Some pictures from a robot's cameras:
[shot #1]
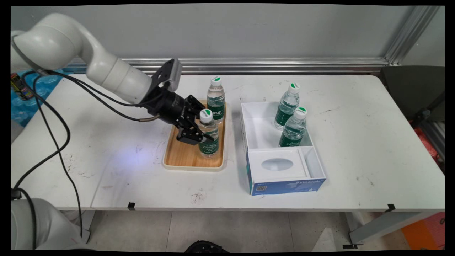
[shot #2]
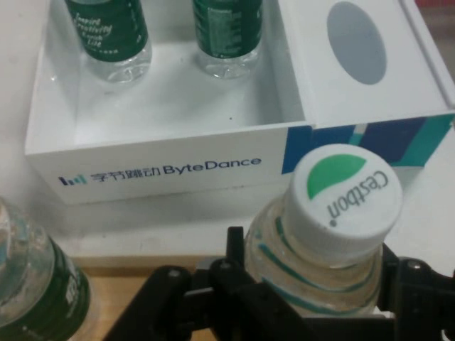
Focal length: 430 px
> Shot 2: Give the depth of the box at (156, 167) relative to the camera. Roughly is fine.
31 cm
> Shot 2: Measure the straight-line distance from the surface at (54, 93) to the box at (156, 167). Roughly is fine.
11 cm
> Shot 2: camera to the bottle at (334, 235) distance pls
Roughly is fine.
12 cm
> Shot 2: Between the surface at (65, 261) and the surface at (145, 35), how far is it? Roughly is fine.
22 cm
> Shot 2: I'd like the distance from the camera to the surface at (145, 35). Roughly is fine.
38 cm
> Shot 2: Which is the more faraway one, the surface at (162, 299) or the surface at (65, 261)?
the surface at (65, 261)
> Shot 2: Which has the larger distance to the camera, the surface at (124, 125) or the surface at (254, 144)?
the surface at (124, 125)
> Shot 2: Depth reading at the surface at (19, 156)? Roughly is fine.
38 cm
